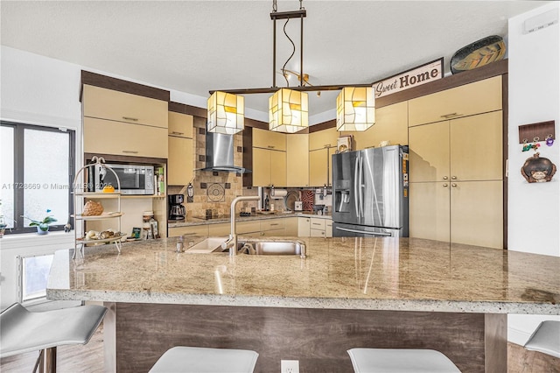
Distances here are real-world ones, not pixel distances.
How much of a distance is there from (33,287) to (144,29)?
269cm

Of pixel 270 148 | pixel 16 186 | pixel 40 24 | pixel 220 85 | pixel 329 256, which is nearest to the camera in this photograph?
pixel 329 256

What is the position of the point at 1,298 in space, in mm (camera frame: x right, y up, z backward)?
(-2567, -1028, -2521)

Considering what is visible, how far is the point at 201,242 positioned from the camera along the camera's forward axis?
6.38 feet

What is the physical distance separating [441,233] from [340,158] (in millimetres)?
1444

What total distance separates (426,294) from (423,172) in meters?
2.29

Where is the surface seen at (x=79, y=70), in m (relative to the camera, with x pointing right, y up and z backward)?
(-2.16, 1.25, -2.95)

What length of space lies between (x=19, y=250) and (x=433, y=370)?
11.2 ft

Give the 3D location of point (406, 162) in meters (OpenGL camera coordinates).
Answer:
(1.36, 0.26, -2.95)

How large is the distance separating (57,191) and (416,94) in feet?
13.1

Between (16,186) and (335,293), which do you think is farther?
(16,186)

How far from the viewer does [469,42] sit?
2.56 m

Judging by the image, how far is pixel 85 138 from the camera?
263 cm

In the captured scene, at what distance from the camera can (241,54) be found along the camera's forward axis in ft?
9.05

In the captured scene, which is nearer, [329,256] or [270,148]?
[329,256]

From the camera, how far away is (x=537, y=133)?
2090 millimetres

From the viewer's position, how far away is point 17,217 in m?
2.68

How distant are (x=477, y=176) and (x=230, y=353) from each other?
2.60 metres

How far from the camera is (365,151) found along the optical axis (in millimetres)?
3199

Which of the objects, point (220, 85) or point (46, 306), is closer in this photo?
point (46, 306)

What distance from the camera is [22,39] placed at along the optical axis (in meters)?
2.46

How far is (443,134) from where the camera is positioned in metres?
2.75

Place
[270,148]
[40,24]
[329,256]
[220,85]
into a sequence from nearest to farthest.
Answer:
[329,256] → [40,24] → [220,85] → [270,148]
